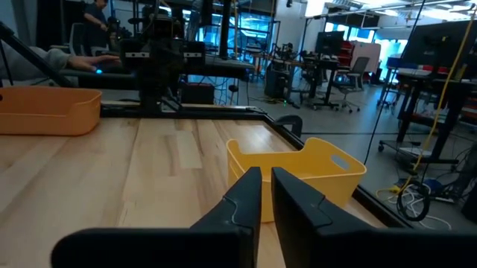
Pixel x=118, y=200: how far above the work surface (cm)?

It's 0.0 cm up.

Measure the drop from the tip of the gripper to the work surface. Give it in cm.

The tips are 18.5 cm up.

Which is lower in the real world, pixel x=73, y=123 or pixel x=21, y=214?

Pixel x=21, y=214 is lower.

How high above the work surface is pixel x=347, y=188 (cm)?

Its height is 5.7 cm.

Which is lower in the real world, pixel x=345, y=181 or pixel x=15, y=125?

Pixel x=15, y=125 is lower.

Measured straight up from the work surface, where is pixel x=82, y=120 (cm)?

Its height is 3.6 cm.

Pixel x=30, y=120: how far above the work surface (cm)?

Its height is 3.7 cm.

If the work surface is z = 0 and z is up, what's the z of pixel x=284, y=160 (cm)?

Its height is 3.6 cm.

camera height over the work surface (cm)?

The camera is at 24.1 cm.

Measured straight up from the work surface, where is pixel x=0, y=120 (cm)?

It's 3.5 cm up.

